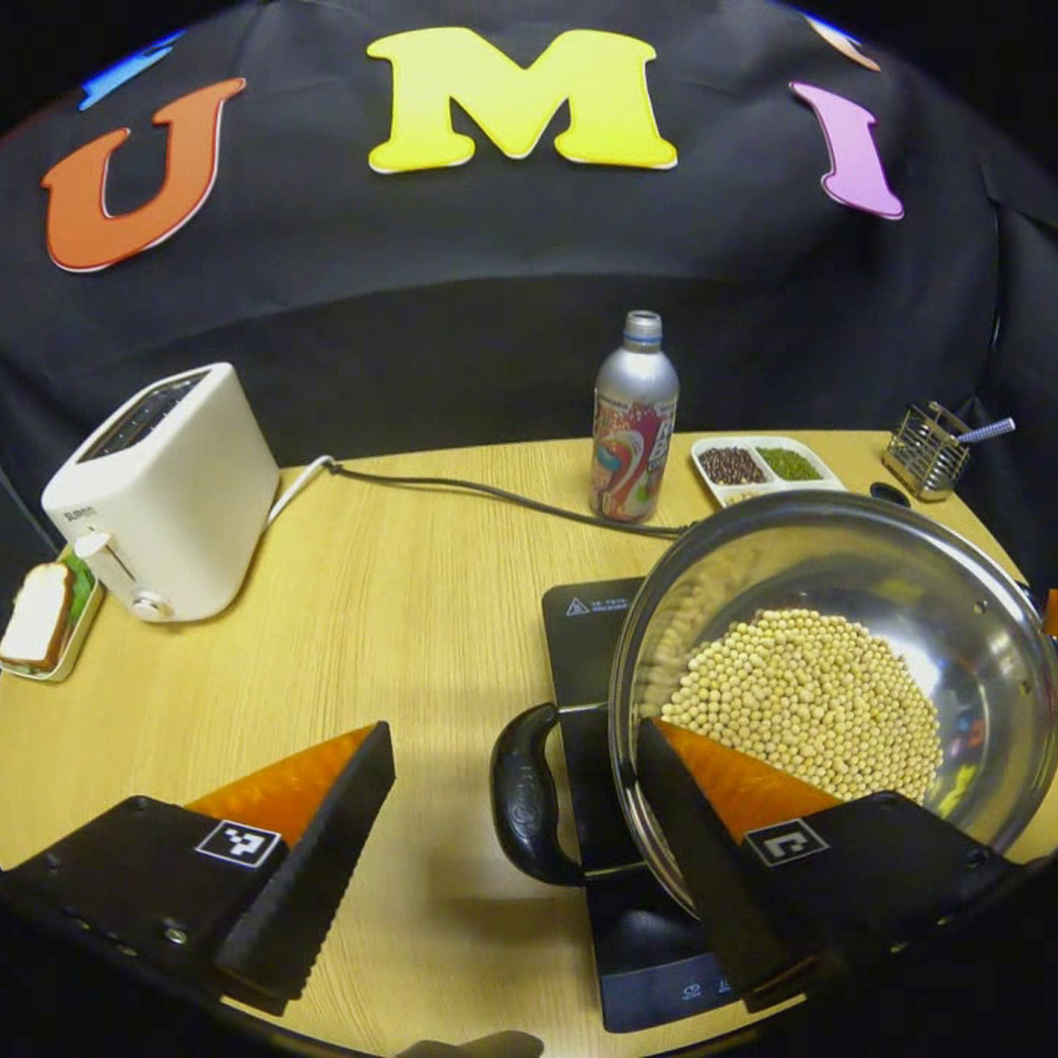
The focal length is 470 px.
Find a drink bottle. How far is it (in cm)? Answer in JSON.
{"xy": [634, 441], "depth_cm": 31.9}
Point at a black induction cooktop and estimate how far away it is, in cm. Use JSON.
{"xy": [594, 625], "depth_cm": 24.6}
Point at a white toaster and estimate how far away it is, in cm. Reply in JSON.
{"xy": [169, 492], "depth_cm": 25.4}
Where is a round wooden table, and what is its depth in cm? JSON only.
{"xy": [322, 661], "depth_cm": 29.6}
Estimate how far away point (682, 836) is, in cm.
9.2
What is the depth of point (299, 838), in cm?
7.3
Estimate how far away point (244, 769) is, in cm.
22.9
